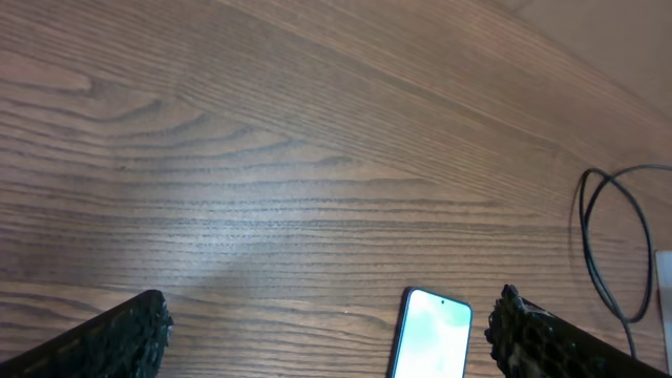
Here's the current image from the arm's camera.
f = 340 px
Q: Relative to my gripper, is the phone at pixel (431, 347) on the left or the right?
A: Right.
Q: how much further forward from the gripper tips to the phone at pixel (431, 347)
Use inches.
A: 5.0 in.
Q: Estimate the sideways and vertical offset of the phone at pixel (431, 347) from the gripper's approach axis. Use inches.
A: 3.1 in to the right and 6.7 in down.
